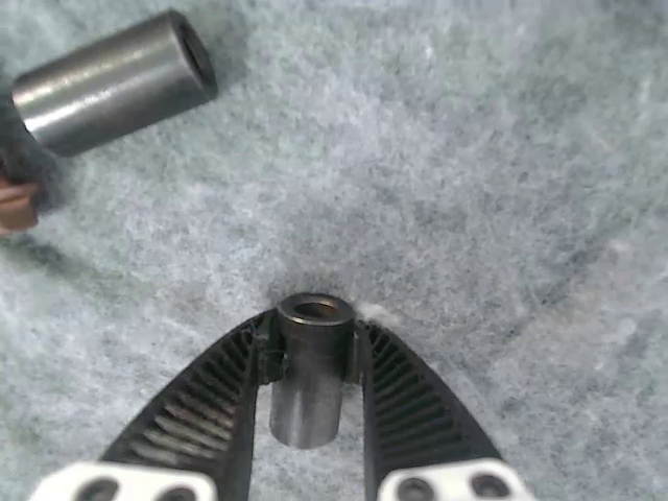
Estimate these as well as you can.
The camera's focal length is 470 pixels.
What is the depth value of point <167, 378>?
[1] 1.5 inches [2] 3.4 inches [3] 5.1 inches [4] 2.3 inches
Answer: [3]
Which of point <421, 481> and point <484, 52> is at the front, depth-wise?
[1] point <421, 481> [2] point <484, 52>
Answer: [1]
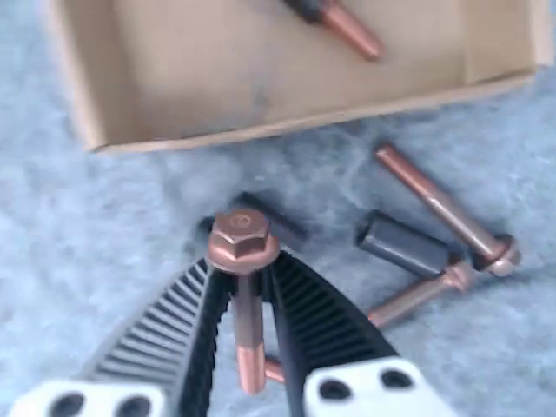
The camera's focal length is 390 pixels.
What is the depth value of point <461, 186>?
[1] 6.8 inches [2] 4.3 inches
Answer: [1]
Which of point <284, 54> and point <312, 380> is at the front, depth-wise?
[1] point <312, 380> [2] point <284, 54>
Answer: [1]
